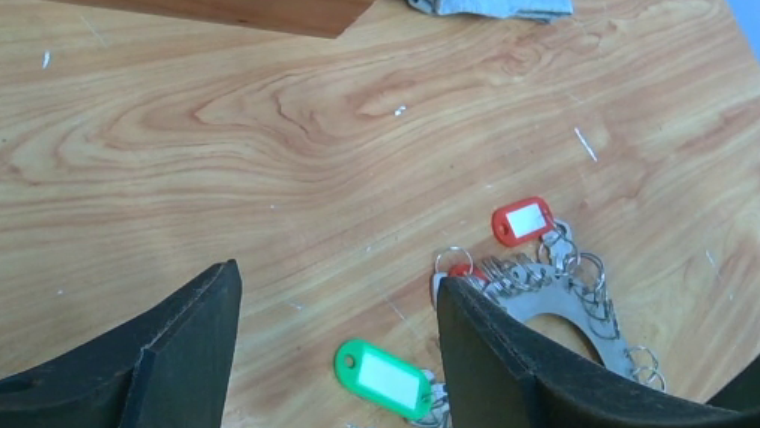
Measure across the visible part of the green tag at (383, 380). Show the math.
True span ≈ 2.1 cm
Endpoints: (372, 402), (395, 358)
Span in the image = √((395 - 372)² + (402 - 358)²) = 50 px
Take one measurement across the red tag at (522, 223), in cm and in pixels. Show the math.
True span ≈ 2.1 cm
Endpoints: (515, 204), (529, 240)
Span in the image = √((529 - 515)² + (240 - 204)²) = 39 px
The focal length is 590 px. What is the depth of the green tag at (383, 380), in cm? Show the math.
Depth = focal length · true span / span in the image = 590 · 2.1 / 50 = 24.8 cm
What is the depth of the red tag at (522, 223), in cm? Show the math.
Depth = focal length · true span / span in the image = 590 · 2.1 / 39 = 31.8 cm
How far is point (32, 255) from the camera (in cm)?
19.1
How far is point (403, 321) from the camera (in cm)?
26.3
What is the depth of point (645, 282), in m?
0.375
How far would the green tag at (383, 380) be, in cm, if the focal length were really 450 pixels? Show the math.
Depth = focal length · true span / span in the image = 450 · 2.1 / 50 = 18.9 cm
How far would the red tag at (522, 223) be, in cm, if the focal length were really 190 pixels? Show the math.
Depth = focal length · true span / span in the image = 190 · 2.1 / 39 = 10.2 cm
